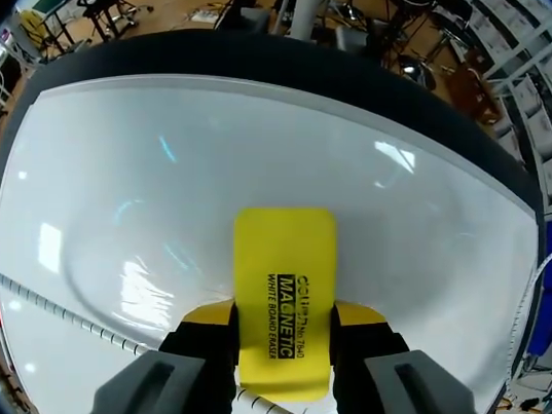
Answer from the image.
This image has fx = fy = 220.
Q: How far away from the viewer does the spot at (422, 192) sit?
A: About 0.143 metres.
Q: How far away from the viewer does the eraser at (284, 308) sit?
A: About 0.089 metres.
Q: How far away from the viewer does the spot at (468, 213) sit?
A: About 0.145 metres.
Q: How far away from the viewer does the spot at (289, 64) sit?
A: About 0.153 metres.
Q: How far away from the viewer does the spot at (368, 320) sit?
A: About 0.076 metres.
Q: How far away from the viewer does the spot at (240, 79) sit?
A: About 0.146 metres.
